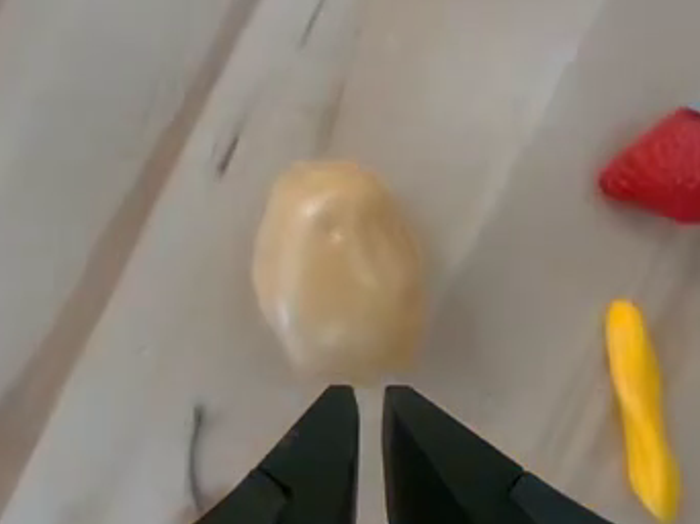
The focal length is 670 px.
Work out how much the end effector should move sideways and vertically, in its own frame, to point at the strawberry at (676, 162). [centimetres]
8.5cm to the right; 3.1cm up
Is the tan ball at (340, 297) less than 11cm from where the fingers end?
yes
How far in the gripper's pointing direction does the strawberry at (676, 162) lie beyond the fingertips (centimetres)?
approximately 8.3cm
